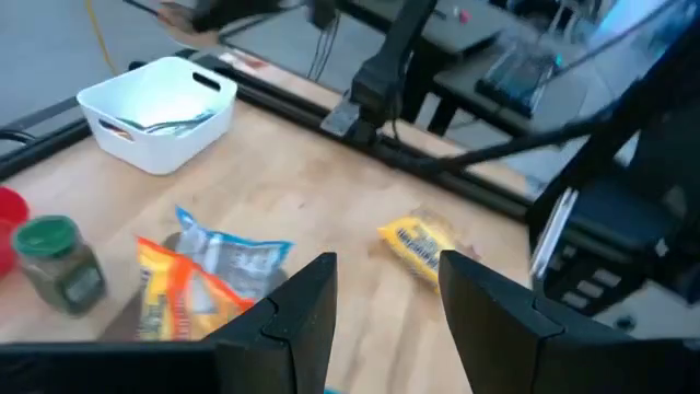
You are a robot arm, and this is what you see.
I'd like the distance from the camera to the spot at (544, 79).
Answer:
Approximately 102.0 centimetres
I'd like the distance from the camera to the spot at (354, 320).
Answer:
Approximately 44.2 centimetres
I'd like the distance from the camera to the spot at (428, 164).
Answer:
Approximately 66.2 centimetres
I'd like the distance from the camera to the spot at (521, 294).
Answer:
Approximately 7.4 centimetres
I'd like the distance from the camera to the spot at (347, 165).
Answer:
Approximately 65.2 centimetres
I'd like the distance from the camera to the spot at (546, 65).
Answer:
Approximately 112.1 centimetres
